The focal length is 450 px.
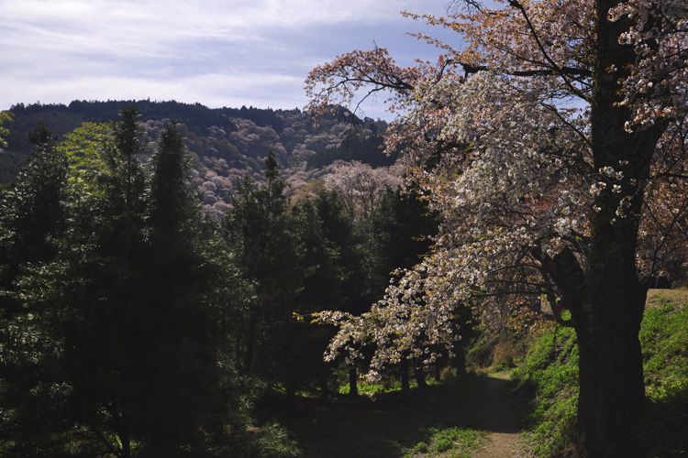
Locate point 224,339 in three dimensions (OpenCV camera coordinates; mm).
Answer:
(-2694, 2488, 10016)

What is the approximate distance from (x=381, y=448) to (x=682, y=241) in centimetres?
1048

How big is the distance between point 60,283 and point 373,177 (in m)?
42.4

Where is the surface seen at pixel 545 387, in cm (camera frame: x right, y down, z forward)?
(651, 514, 1438)

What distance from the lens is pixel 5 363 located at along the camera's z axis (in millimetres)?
8109

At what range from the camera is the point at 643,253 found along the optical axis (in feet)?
30.3

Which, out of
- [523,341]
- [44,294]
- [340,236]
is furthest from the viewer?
[523,341]

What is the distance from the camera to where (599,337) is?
6.14m

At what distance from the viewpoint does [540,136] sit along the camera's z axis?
5934mm

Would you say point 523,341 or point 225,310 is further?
point 523,341

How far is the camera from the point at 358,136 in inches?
362

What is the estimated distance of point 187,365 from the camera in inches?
346

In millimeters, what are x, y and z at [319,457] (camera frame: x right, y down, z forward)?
(-742, 6987, 13586)

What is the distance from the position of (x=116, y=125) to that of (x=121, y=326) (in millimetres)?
4406

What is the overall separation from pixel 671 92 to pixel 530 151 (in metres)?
1.60

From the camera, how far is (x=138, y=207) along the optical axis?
9492 mm

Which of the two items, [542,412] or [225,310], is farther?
[542,412]

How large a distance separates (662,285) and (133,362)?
718 inches

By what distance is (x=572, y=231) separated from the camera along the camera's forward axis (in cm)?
634

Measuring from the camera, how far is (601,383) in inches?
241

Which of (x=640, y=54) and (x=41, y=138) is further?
(x=41, y=138)

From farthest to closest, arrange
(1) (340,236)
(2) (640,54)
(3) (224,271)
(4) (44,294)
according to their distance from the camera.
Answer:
1. (1) (340,236)
2. (3) (224,271)
3. (4) (44,294)
4. (2) (640,54)

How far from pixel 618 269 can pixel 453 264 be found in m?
2.18
